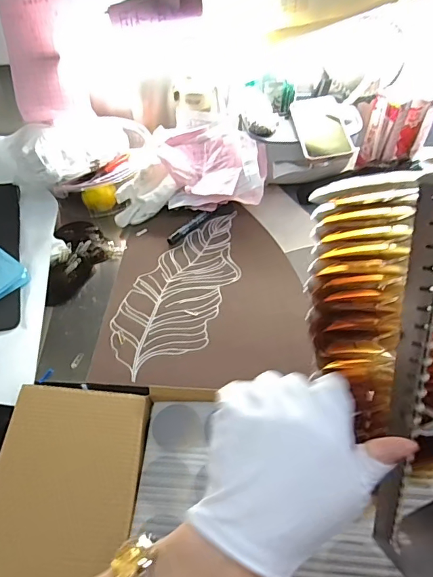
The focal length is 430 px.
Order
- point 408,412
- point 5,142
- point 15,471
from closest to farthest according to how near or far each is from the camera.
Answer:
point 408,412 → point 15,471 → point 5,142

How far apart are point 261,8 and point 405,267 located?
0.742 meters

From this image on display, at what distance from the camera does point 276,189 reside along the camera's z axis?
869mm

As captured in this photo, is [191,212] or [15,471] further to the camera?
[191,212]

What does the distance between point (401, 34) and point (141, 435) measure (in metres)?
0.773

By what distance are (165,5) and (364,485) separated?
851 millimetres

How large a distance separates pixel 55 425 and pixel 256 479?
0.373 metres

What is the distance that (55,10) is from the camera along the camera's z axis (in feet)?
2.674

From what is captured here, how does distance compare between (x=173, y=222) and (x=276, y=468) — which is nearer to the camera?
(x=276, y=468)

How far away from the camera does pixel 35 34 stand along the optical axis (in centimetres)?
83.5

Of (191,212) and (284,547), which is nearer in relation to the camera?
(284,547)

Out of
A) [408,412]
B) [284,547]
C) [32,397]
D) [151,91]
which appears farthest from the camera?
[151,91]

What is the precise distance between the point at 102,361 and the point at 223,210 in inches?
14.77

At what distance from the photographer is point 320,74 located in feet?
2.884

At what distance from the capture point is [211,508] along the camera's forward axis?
9.06 inches

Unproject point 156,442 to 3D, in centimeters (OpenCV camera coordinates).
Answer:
(-7.9, 20.2, 53.9)

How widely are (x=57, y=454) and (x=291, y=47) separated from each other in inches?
31.69

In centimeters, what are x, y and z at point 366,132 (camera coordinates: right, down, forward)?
(28.4, -29.2, 88.6)

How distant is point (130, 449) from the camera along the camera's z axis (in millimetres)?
526

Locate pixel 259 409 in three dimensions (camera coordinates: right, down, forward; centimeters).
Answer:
(2.6, 7.4, 25.8)

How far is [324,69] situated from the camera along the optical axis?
0.871 metres

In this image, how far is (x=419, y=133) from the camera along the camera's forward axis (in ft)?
2.864

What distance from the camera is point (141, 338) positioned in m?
0.635
